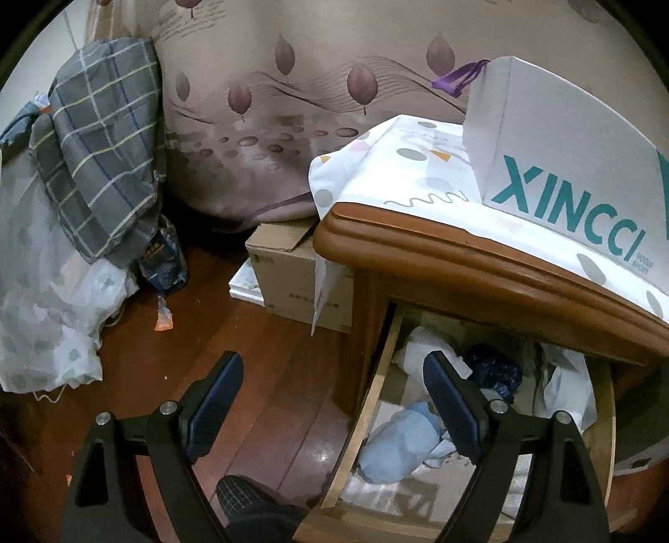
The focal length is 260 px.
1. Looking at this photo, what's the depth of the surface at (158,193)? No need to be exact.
Roughly 24 in.
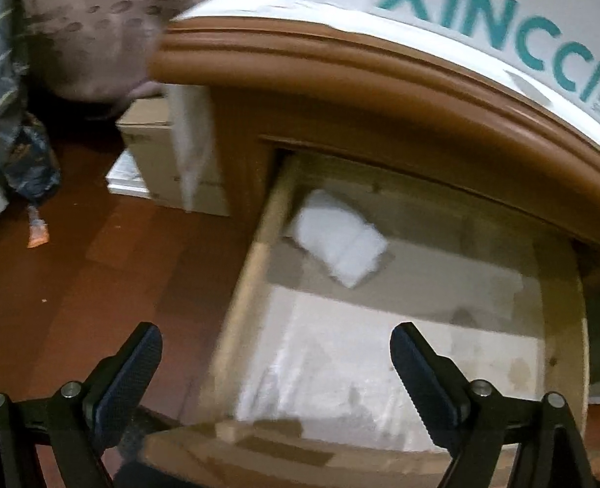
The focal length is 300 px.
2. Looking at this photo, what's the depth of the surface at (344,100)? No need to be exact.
Roughly 5 in.
